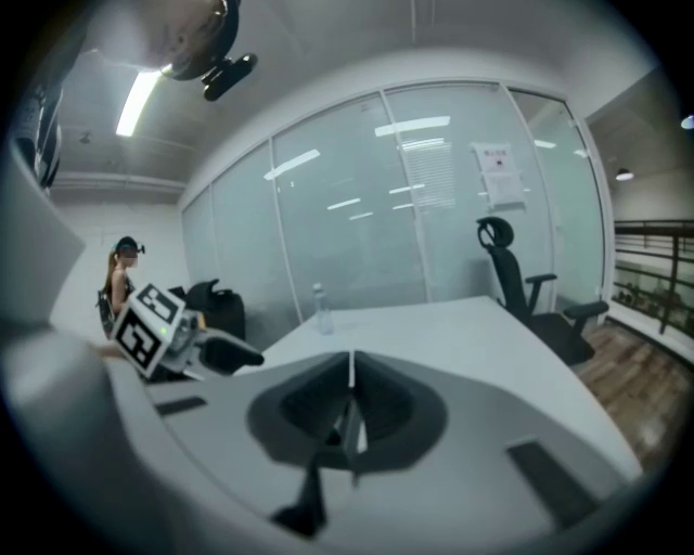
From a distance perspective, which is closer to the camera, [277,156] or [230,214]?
[277,156]

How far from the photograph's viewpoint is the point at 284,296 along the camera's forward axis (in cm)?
143.5

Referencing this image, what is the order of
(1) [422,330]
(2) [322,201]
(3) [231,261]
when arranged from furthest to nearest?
1. (3) [231,261]
2. (2) [322,201]
3. (1) [422,330]

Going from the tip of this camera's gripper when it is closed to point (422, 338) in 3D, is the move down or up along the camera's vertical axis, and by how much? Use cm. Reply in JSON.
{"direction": "down", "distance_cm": 17.8}

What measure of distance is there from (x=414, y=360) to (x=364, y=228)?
2.975ft

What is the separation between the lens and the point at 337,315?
3.029 feet

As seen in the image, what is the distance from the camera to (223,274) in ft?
5.56

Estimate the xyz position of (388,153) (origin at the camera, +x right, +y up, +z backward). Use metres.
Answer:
(0.267, 0.848, -0.978)

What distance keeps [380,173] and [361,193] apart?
0.19m

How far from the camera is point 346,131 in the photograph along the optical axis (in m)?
1.03

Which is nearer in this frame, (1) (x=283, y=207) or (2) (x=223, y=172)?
(1) (x=283, y=207)

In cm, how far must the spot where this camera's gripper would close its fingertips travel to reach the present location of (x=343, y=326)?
68.9

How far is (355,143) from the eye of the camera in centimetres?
103.0

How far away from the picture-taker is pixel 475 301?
68.7cm

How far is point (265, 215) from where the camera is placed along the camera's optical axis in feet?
4.47

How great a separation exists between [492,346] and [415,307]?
45.5cm

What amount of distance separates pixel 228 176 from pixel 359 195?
64.60 inches

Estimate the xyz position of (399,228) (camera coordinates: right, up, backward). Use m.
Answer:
(0.329, 0.308, -1.051)

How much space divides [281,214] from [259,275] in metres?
0.65

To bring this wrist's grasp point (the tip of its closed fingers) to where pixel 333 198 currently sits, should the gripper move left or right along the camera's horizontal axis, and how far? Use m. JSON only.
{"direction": "left", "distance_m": 0.123}

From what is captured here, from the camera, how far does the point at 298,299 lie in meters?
1.39

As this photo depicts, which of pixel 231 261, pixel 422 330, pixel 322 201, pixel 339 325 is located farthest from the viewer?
pixel 231 261

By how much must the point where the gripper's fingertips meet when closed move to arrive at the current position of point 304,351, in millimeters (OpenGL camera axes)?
(-176, -254, -483)

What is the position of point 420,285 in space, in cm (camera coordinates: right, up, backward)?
(48.0, -8.3, -107.2)

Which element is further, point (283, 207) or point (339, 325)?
point (283, 207)

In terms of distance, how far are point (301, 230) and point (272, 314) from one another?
0.91m

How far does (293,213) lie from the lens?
49.97 inches
